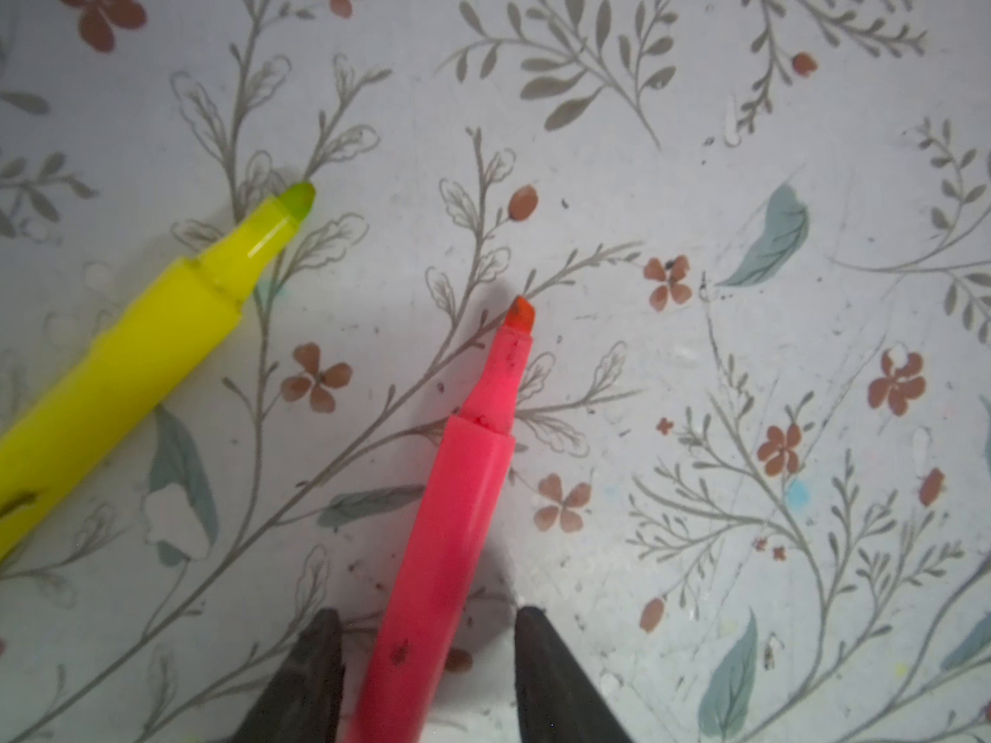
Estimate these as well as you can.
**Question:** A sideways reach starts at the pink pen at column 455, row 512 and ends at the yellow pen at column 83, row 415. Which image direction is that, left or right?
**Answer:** left

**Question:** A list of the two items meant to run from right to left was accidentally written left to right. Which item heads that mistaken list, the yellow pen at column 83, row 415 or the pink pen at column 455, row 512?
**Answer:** the yellow pen

